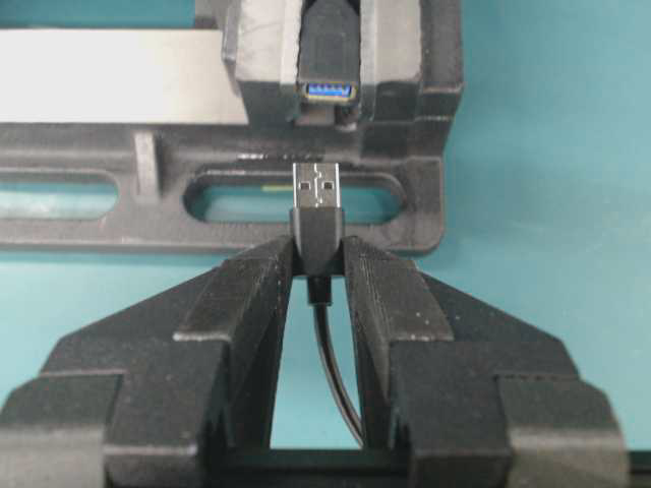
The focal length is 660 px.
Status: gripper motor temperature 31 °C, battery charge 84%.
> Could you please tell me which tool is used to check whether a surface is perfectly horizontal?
A spirit level
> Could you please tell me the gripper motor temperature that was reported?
31 °C
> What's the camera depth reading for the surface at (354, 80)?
About 7.2 inches.
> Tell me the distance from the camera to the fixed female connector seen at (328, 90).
About 7.3 inches.
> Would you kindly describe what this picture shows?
Two dark gripper fingers hold a cabled USB plug in front of a blue USB port mounted in a dark fixture on a teal surface.
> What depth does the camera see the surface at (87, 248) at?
About 8.4 inches.
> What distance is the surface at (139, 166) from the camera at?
About 8.4 inches.
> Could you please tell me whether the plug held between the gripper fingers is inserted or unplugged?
Unplugged
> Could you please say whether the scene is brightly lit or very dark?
Brightly lit
